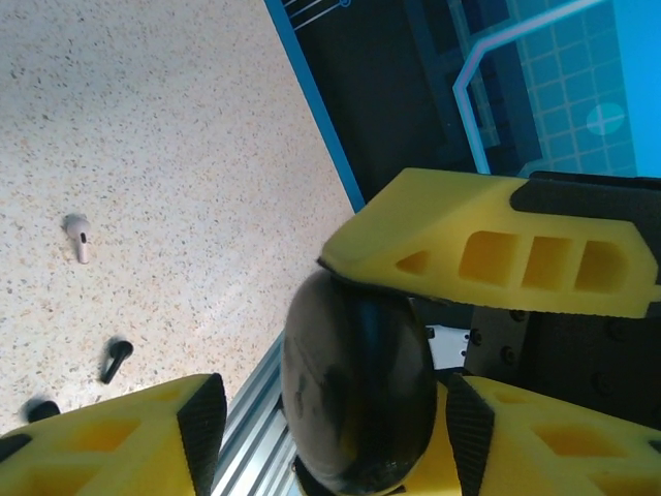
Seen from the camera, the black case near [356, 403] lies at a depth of seven centimetres.
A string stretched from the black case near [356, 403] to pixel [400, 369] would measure one centimetre.
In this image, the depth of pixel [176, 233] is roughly thirty-seven centimetres.
